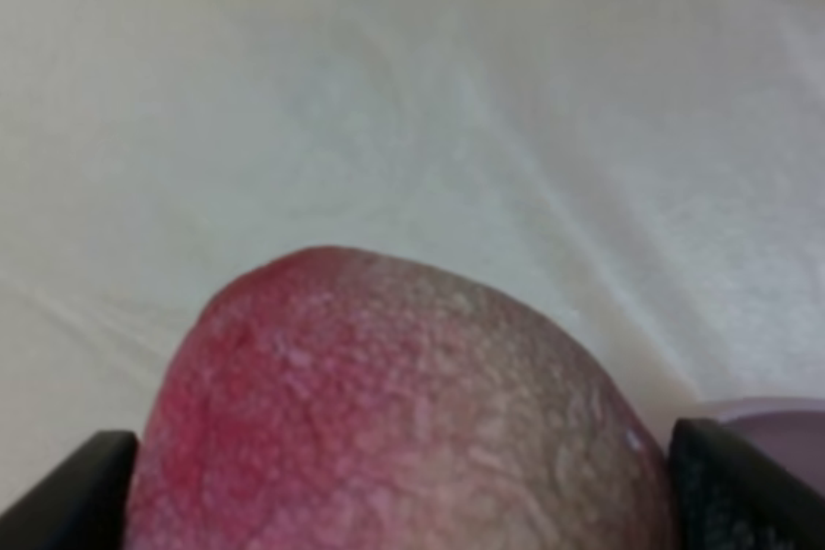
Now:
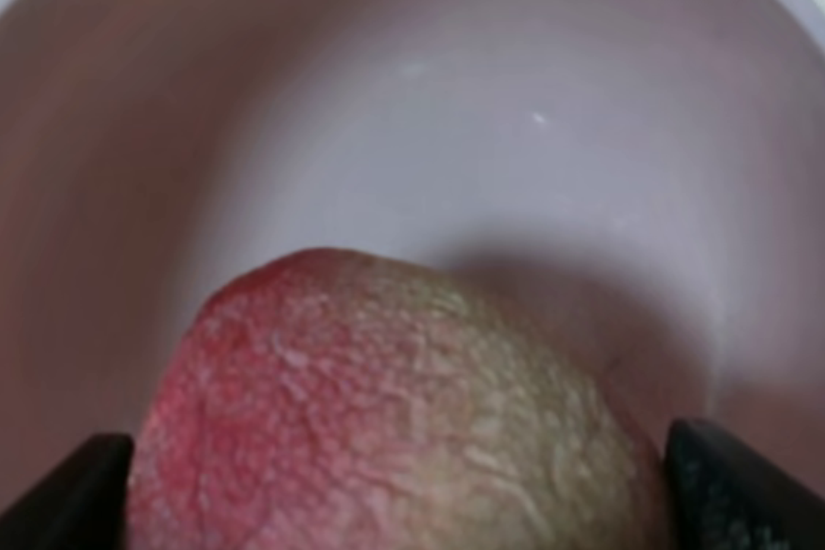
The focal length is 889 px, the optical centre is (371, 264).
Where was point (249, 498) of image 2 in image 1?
moved
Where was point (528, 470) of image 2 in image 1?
moved
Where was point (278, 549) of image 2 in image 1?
moved
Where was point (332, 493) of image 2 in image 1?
moved
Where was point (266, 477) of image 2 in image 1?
moved
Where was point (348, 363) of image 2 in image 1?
moved
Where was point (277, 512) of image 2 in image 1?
moved
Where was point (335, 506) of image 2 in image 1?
moved
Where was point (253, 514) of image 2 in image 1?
moved
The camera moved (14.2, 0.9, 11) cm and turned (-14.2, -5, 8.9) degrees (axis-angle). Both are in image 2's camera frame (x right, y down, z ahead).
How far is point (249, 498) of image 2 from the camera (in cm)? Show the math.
Same point in image 1: it moved, so can't triangulate
Depth by eye ≈ 8.7 cm
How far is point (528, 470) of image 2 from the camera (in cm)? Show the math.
Same point in image 1: it moved, so can't triangulate
Depth by eye ≈ 8.9 cm
